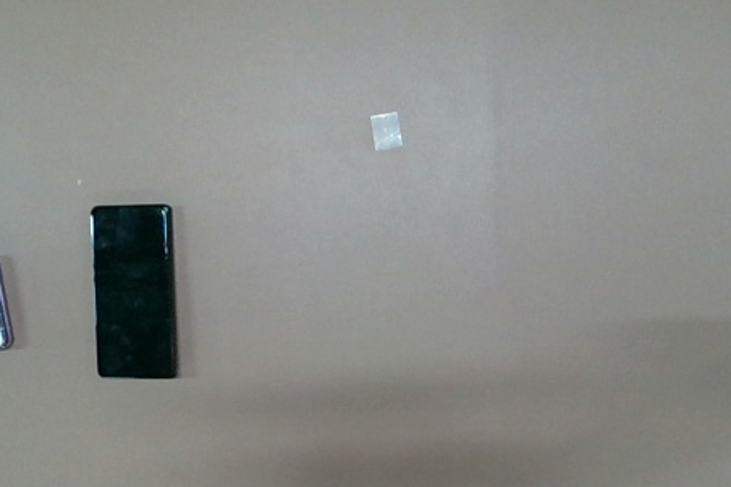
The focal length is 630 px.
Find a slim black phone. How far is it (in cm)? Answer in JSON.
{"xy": [131, 235], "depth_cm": 55.6}
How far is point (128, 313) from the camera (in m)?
0.564
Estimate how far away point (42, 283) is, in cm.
57.4
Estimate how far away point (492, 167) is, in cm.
54.1
